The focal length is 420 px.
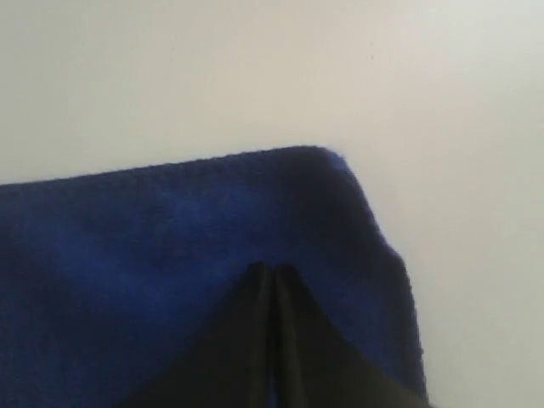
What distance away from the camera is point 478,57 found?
0.448 ft

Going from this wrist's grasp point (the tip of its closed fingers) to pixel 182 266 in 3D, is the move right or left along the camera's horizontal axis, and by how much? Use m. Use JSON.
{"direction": "left", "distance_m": 0.025}

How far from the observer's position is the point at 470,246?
12.7 cm

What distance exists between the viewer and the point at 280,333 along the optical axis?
3.49 inches

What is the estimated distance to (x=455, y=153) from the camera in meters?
0.131

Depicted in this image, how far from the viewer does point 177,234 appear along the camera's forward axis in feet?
0.390

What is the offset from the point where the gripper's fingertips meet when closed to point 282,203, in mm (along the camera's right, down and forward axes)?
(4, -27, 0)

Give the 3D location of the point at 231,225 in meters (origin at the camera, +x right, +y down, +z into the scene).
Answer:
(-0.011, 0.011, 0.119)

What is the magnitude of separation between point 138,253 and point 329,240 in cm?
5.4

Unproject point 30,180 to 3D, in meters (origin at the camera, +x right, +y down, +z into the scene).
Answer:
(-0.072, -0.002, 0.127)

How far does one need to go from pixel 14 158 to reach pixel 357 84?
10.8cm

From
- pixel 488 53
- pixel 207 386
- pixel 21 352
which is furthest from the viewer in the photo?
pixel 488 53

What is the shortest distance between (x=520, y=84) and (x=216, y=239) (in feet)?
0.354

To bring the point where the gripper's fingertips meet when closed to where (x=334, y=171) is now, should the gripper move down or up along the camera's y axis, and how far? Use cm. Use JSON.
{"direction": "up", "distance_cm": 3.6}

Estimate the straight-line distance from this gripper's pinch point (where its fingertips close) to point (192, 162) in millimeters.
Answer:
45

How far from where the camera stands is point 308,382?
0.213 ft

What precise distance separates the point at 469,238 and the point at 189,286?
0.276 feet

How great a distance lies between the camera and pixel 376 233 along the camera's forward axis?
0.122 m

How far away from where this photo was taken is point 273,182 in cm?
12.1

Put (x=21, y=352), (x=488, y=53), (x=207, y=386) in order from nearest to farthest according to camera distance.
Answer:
(x=207, y=386)
(x=21, y=352)
(x=488, y=53)

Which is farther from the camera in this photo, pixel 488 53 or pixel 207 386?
pixel 488 53

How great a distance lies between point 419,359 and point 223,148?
84mm

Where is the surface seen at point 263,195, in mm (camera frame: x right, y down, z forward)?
(-2, 3, 120)

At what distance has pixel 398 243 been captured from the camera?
4.97 inches

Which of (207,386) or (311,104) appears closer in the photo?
(207,386)

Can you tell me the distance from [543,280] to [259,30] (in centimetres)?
11.6

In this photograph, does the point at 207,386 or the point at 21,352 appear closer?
the point at 207,386
